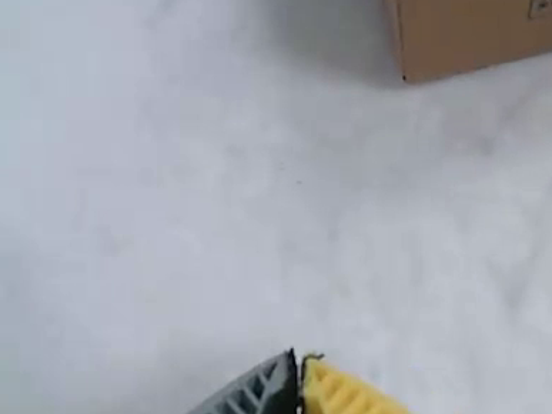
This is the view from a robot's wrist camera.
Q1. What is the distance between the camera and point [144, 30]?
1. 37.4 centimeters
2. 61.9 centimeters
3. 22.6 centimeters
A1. 3. 22.6 centimeters

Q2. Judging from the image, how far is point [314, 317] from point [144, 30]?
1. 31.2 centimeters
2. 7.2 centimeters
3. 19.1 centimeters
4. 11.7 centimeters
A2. 4. 11.7 centimeters

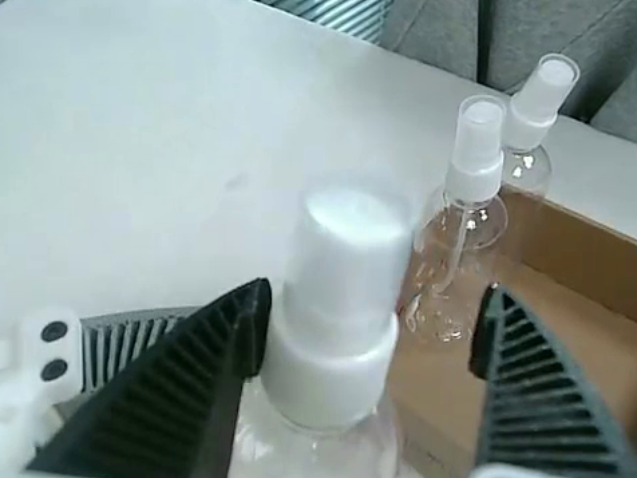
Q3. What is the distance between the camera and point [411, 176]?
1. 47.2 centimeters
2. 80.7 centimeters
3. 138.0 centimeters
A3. 1. 47.2 centimeters

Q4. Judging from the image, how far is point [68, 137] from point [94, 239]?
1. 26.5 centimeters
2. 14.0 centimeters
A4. 2. 14.0 centimeters

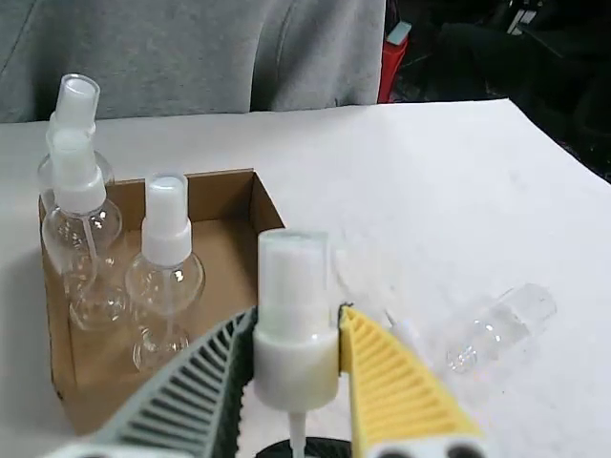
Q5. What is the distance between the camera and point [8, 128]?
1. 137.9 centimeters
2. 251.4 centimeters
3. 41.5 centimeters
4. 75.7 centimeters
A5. 3. 41.5 centimeters

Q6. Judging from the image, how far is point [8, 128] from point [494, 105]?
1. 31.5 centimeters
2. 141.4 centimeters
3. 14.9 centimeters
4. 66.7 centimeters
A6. 4. 66.7 centimeters

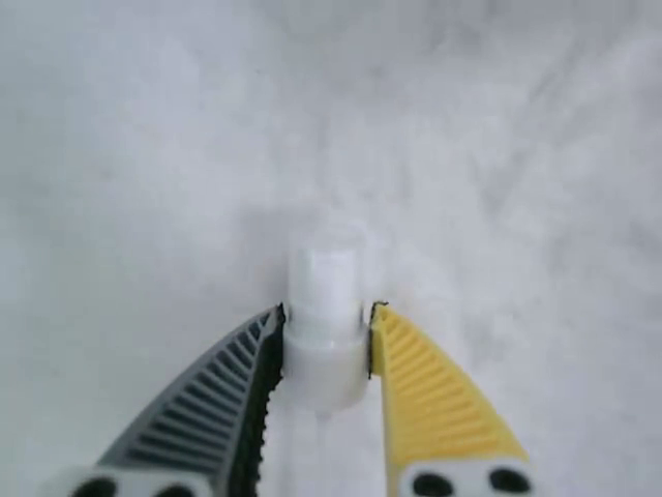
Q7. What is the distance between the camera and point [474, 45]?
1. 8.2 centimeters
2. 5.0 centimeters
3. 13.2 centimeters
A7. 3. 13.2 centimeters

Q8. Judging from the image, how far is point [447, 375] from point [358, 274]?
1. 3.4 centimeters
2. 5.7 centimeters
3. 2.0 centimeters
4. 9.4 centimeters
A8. 1. 3.4 centimeters

